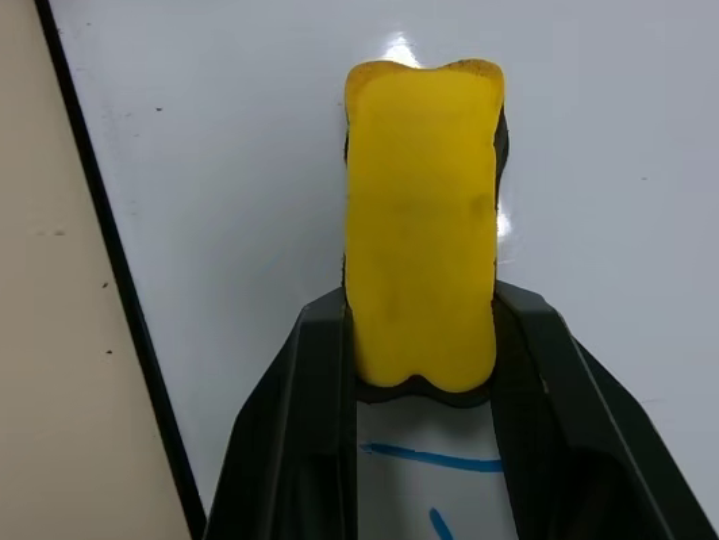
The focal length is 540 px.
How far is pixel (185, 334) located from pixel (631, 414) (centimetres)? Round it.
About 10 cm apart.
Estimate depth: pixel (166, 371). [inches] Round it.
Depth: 5 in.
